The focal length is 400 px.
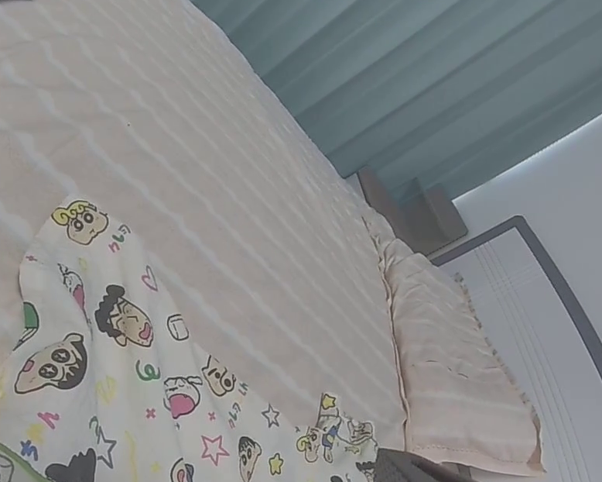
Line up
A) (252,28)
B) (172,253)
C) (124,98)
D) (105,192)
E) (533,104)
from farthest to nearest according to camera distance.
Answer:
(533,104), (252,28), (124,98), (172,253), (105,192)

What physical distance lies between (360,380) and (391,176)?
128.0 centimetres

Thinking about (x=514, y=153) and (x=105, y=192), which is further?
(x=514, y=153)

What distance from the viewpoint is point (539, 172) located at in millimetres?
1561

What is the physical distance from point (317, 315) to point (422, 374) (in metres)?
0.34

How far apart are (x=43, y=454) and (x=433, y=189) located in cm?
179.0

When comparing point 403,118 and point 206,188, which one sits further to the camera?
point 403,118

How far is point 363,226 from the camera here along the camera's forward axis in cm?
117.7

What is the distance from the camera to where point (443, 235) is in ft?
5.16

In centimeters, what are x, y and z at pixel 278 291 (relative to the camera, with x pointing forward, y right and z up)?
(55.1, -3.0, -6.9)

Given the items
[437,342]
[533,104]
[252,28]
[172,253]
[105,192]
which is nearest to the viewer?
[105,192]

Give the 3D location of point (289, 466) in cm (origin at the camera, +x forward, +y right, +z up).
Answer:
(38.0, -0.3, -22.9)

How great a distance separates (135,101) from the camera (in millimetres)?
480

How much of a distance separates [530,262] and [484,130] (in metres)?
0.61

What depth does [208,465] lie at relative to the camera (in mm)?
294

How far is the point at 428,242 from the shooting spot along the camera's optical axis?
1.61 metres

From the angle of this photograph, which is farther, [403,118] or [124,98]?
[403,118]

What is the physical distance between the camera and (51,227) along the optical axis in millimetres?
275

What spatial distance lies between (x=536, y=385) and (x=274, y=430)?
0.90 metres

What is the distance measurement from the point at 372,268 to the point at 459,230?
0.70 m

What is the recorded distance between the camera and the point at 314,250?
758 mm

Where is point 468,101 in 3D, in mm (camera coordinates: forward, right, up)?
(1533, 668, 532)

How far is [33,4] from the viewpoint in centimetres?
39.7
